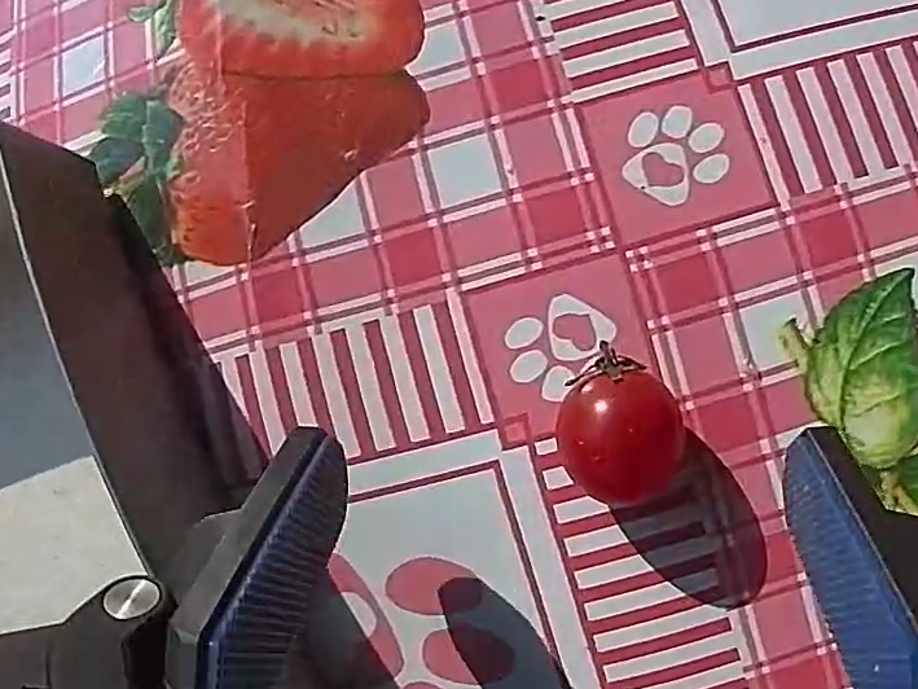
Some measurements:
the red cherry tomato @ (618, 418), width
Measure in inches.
0.9 inches
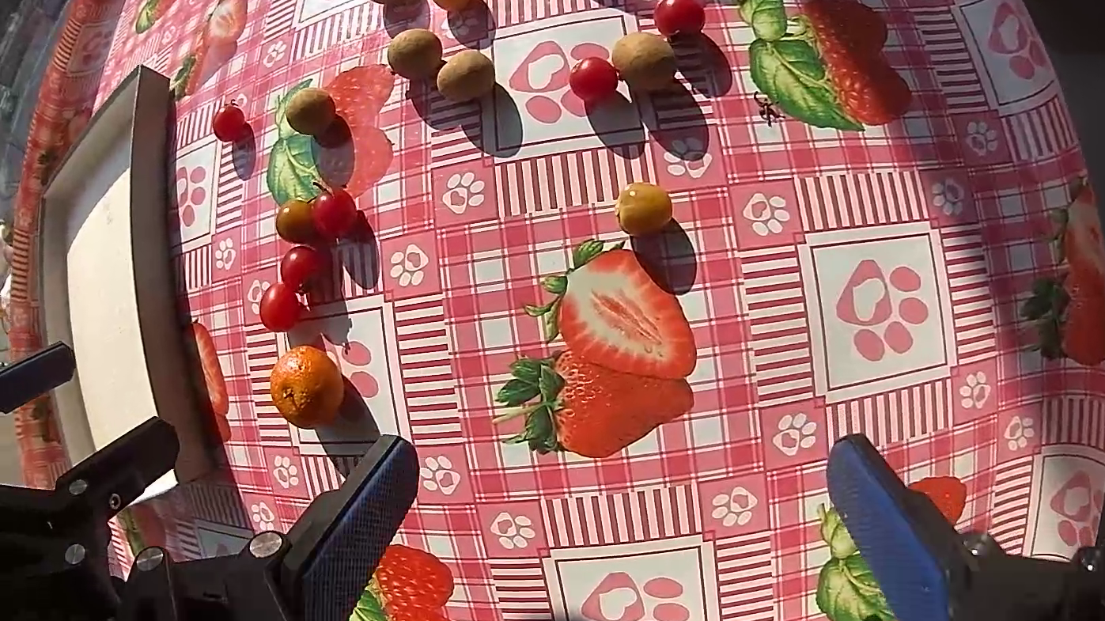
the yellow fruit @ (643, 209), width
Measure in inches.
0.8 inches
